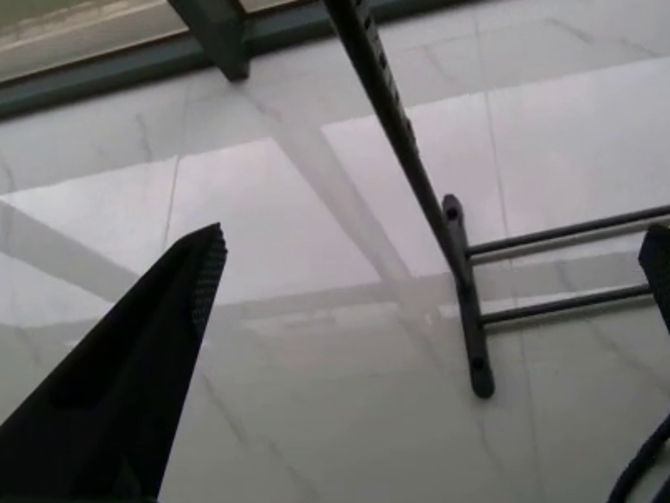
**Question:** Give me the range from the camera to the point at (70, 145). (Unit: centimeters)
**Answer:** 154.2 cm.

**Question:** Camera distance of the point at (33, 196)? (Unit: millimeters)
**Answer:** 1507 mm.

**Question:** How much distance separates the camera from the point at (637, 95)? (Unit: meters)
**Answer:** 1.061 m.

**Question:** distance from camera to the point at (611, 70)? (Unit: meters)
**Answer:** 1.103 m.

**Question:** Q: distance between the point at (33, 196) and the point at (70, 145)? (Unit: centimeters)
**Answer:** 16.8 cm.

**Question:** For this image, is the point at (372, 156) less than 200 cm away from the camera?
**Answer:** Yes.

